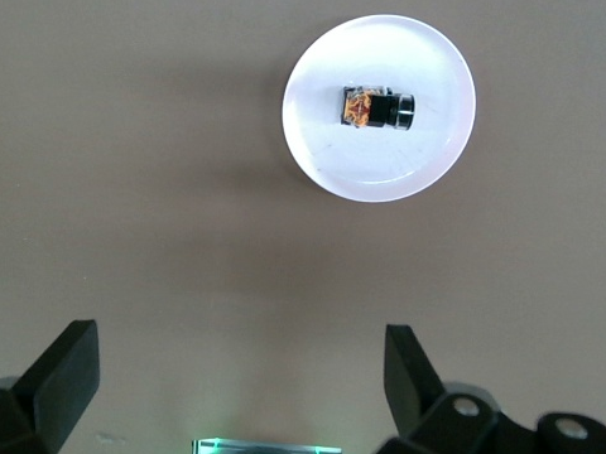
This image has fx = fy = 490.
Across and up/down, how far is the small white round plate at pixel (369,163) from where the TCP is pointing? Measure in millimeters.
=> Shift it 108 mm right and 15 mm up.
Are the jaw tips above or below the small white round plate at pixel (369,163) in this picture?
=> The jaw tips appear below the small white round plate at pixel (369,163) in the picture.
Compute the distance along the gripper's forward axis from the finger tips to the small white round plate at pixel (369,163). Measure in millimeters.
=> 344 mm.
